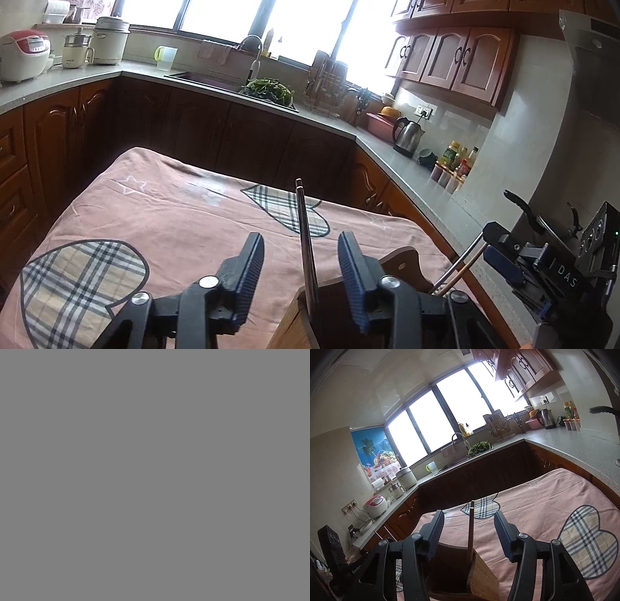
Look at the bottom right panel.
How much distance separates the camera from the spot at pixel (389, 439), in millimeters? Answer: I'd estimate 2056 mm.
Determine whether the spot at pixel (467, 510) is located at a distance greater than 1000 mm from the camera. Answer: No
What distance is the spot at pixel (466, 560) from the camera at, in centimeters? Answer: About 15.3 cm.
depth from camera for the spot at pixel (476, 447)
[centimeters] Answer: That's 146.1 cm.
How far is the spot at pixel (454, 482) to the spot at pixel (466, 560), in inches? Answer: It comes to 50.4 in.
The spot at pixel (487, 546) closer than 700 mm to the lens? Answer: Yes
